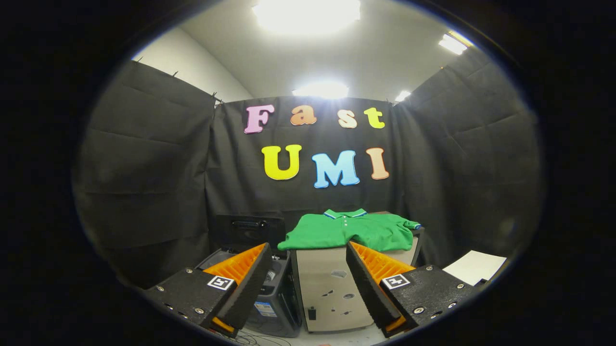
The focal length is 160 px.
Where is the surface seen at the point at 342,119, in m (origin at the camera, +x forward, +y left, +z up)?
(1.286, -0.261, 0.610)

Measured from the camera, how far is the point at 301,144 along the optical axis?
127.5cm

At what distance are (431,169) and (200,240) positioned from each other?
1730mm

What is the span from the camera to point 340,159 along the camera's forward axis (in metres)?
1.222

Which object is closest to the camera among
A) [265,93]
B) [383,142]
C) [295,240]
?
[295,240]

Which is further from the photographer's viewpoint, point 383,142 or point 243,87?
point 243,87

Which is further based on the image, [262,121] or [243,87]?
[243,87]

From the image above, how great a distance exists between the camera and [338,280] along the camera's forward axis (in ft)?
1.231

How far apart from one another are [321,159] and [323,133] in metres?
0.262

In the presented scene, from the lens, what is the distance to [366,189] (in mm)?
1167

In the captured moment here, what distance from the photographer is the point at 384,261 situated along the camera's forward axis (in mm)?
99

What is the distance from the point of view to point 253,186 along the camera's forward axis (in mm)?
1164

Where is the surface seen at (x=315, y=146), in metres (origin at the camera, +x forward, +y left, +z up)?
(1.264, -0.025, 0.312)

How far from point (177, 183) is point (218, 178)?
0.354 m

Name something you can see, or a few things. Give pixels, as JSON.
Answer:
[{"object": "sticker", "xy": [265, 308]}, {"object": "washing machine", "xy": [288, 293]}]

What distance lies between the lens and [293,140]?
4.191 feet

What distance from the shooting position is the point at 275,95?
8.937ft

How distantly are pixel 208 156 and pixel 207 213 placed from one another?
52.2 cm
